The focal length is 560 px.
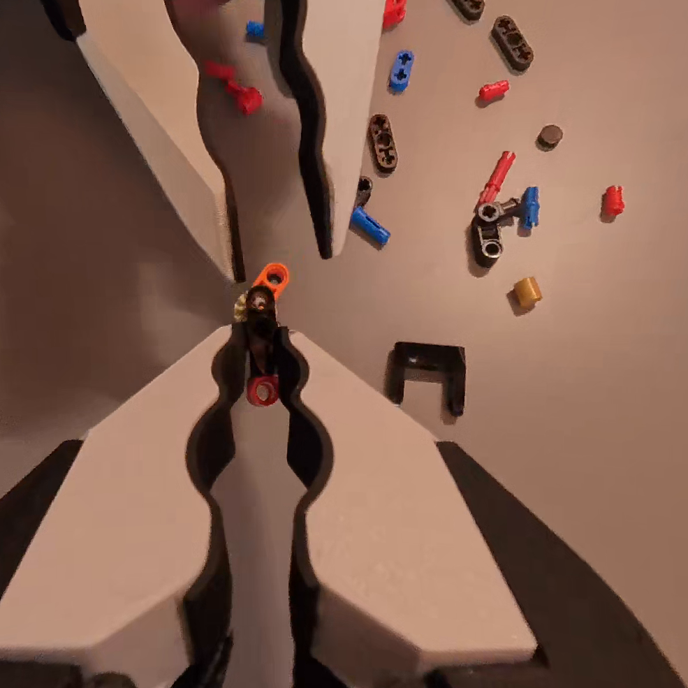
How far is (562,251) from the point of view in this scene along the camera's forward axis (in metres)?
0.220

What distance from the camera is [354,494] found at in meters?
0.083

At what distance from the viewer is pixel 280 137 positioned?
0.228 m

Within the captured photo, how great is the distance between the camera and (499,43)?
0.242 meters

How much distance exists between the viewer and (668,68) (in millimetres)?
243

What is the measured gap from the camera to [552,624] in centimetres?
6.9

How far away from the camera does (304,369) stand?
4.47 inches
